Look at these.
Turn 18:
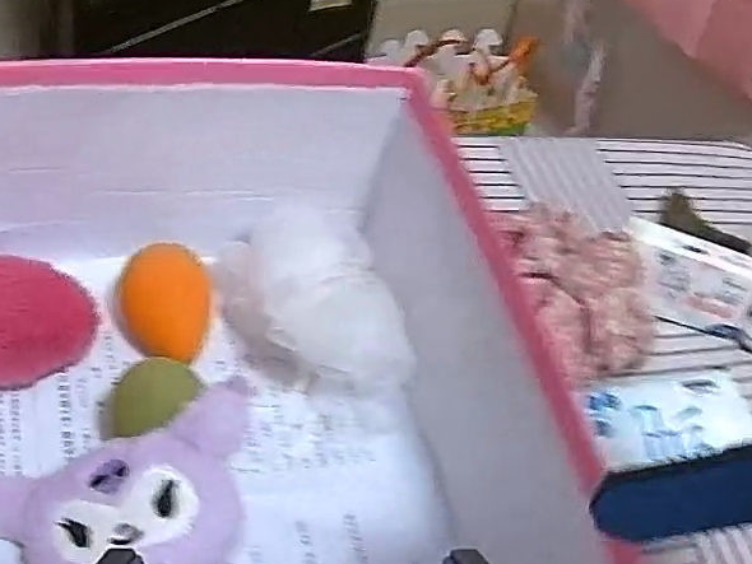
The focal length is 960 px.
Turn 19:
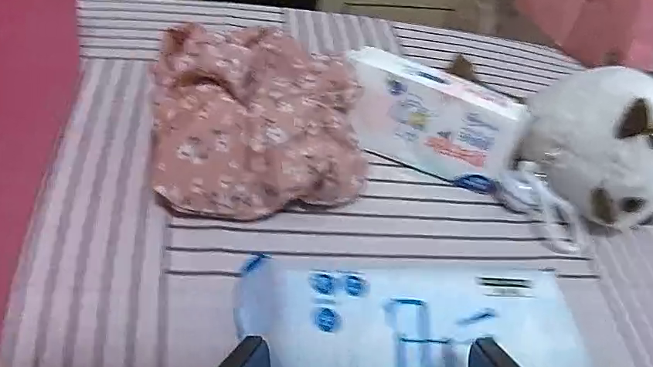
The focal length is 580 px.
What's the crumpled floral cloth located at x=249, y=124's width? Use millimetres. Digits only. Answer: 79
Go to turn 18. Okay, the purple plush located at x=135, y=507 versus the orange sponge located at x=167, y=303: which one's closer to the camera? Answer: purple plush
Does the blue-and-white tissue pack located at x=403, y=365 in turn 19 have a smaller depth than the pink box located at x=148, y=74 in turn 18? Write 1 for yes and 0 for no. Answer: 1
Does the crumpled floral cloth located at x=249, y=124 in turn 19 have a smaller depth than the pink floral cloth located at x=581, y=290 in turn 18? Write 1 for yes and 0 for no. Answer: 1
